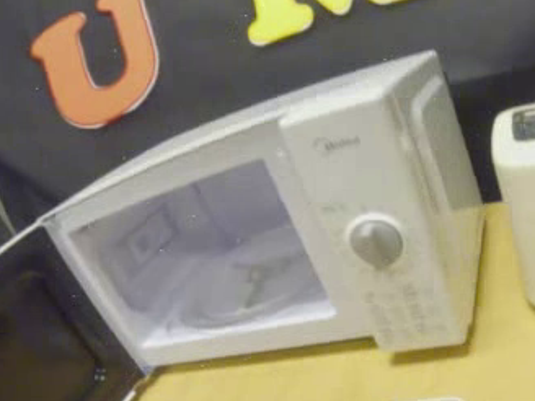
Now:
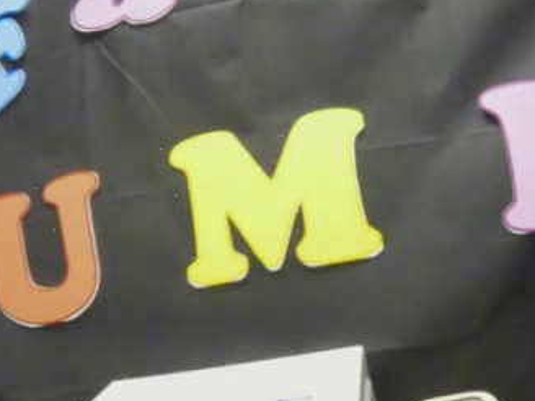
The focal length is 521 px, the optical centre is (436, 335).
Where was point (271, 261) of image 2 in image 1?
[338, 5]
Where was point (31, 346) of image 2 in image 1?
[98, 151]
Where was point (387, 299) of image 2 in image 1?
[474, 29]
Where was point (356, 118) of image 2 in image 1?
out of view
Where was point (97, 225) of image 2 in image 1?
[152, 15]
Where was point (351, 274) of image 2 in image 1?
[430, 8]
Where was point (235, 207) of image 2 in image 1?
out of view
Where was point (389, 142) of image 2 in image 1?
out of view
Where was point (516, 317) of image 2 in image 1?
out of view
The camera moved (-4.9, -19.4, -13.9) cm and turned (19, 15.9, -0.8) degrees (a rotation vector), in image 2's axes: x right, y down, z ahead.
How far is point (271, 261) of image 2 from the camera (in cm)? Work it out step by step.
Match in image 1: (338, 5)
Lens distortion: too large to triangulate
Depth by eye ≈ 88.3 cm
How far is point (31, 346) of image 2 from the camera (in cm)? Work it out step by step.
Match in image 1: (98, 151)
Lens distortion: too large to triangulate
Depth by eye ≈ 81.6 cm
